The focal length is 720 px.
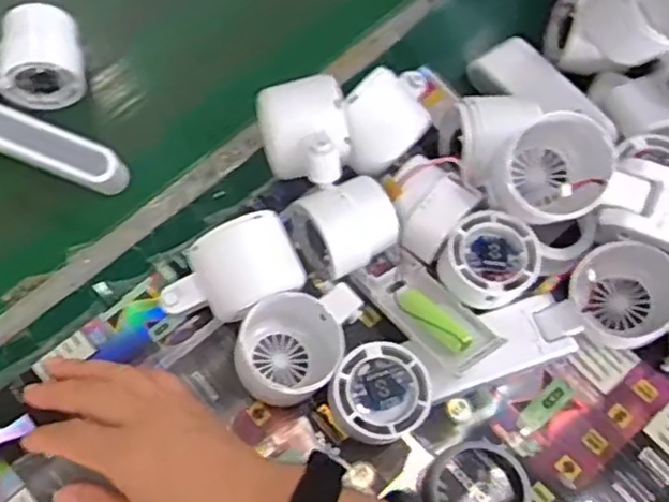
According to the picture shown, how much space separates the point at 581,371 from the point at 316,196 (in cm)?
20.0

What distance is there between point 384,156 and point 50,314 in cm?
23.0

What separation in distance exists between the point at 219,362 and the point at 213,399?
0.023 meters

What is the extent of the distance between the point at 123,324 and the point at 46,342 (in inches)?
1.90

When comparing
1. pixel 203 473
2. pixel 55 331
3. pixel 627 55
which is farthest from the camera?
pixel 627 55

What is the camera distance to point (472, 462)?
0.435 metres

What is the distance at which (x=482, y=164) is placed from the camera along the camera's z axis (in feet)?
1.492

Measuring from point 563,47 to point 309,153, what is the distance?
8.78 inches

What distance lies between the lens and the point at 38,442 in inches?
14.79

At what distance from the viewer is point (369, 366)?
41.1 cm

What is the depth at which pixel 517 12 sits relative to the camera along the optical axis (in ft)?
1.885

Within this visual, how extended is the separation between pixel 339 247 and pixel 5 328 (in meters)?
0.212

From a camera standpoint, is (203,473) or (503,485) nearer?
(203,473)

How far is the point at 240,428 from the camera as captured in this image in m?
0.422

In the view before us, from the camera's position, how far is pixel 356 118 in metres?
0.450

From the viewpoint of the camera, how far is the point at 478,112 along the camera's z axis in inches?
18.28

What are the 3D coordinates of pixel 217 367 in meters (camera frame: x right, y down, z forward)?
(-0.073, 0.072, 0.436)

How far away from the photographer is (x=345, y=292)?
0.439 m

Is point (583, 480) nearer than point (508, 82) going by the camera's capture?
Yes

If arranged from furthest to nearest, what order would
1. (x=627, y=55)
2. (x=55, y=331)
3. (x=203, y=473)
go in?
(x=627, y=55) > (x=55, y=331) > (x=203, y=473)

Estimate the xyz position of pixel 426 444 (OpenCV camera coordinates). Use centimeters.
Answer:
(5.5, 11.8, 43.7)

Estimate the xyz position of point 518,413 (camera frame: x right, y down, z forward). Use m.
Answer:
(0.111, 0.101, 0.448)

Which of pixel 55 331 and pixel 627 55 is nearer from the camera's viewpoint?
pixel 55 331
